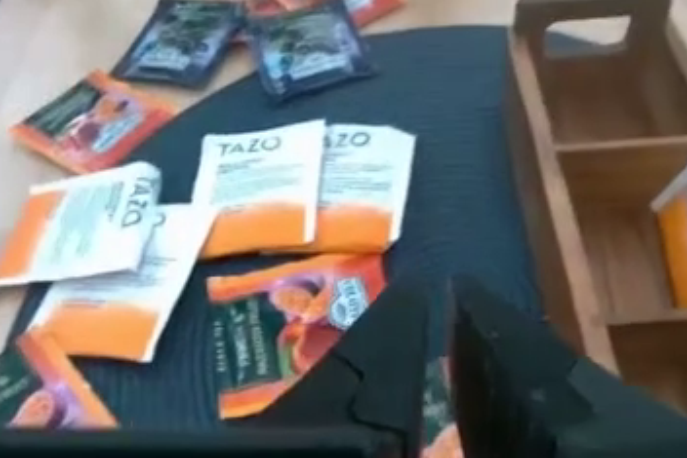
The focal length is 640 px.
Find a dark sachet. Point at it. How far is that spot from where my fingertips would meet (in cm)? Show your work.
Where the fingertips would meet: at (445, 314), depth ≈ 10.9 cm
Dark sachet: at (309, 49), depth ≈ 38.0 cm
Forward = object depth - fingertip depth = 38.0 - 10.9 = 27.1 cm
Right of the fingertips ≈ -5.5 cm
Down from the fingertips ≈ -11.2 cm
Total distance = √(forward² + right² + down²) = √(27.1² + (-5.5)² + (-11.2)²) = 29.8 cm
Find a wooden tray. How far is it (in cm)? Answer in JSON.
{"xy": [617, 115], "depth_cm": 31.9}
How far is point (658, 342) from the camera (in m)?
0.212
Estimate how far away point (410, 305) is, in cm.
9.1
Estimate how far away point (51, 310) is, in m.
0.278
